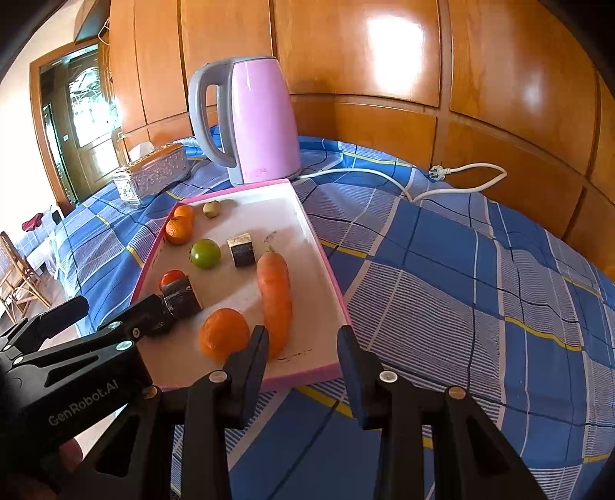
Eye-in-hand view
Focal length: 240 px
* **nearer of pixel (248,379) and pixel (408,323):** Pixel (248,379).
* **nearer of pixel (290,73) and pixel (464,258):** Pixel (464,258).
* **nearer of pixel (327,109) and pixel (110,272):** Pixel (110,272).
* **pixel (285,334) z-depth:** 17.3 cm.
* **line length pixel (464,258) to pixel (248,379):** 29.6 cm.
